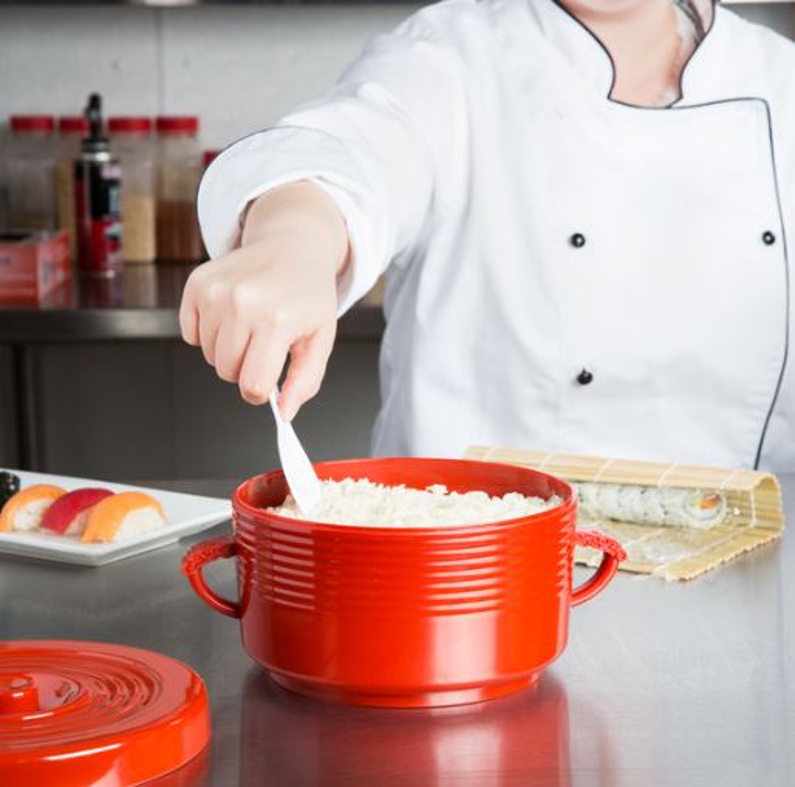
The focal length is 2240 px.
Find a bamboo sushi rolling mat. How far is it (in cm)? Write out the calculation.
Location: (668, 540)
Edges: (467, 456), (780, 534)
Size in the image = sqrt((780 - 467)^2 + (534 - 456)^2) = 323 px
True size: about 22.8 cm
Distance from the camera = focal length * true size / size in the image = 2240 * 22.8 / 323 = 158.1 cm
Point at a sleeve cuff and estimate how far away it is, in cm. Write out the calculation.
Location: (290, 167)
Edges: (214, 161), (392, 241)
Size in the image = sqrt((392 - 214)^2 + (241 - 161)^2) = 195 px
True size: about 12.8 cm
Distance from the camera = focal length * true size / size in the image = 2240 * 12.8 / 195 = 147.0 cm
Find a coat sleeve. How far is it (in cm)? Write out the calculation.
Location: (356, 152)
Edges: (211, 254), (461, 71)
Size in the image = sqrt((461 - 211)^2 + (254 - 71)^2) = 310 px
True size: about 24.7 cm
Distance from the camera = focal length * true size / size in the image = 2240 * 24.7 / 310 = 178.5 cm
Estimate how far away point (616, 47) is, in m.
1.995
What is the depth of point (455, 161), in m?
2.008
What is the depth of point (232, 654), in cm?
136.3
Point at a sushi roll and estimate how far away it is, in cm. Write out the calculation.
Location: (651, 504)
Edges: (579, 497), (726, 511)
Size in the image = sqrt((726 - 579)^2 + (511 - 497)^2) = 148 px
True size: about 10.6 cm
Distance from the camera = focal length * true size / size in the image = 2240 * 10.6 / 148 = 160.4 cm
